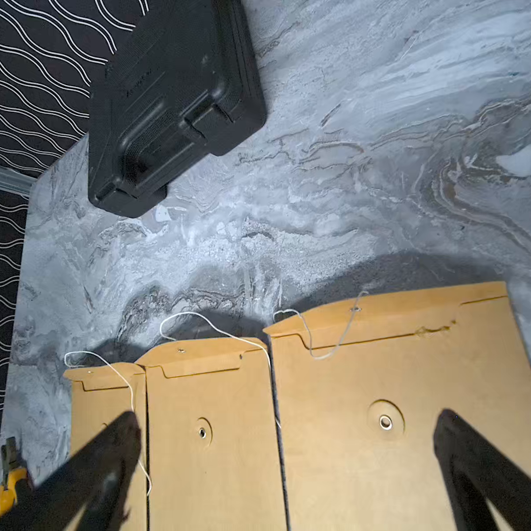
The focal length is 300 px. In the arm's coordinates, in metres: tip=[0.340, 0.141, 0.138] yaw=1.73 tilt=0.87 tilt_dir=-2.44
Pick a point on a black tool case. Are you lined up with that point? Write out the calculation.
Black tool case: pixel (177, 98)
Where the gripper would land, going straight down: (390, 384)
Offset right in the picture: about -0.162 m
Offset up in the picture: about 0.235 m
Picture right, in the arm's axes = (cos(yaw), sin(yaw)) = (cos(1.73), sin(1.73)) = (-0.159, 0.987)
Picture up, in the arm's axes = (-sin(yaw), cos(yaw)) = (-0.987, -0.159)
Move = offset right * picture right + offset up * picture up = -0.162 * (-0.159, 0.987) + 0.235 * (-0.987, -0.159) = (-0.206, -0.197) m
Goal = tip + move = (0.340, 0.141) + (-0.206, -0.197) = (0.134, -0.056) m
Distance to move = sqrt((-0.206)^2 + (-0.197)^2) = 0.285 m
Lined up (within 0.02 m)? 0.285 >= 0.02, so no
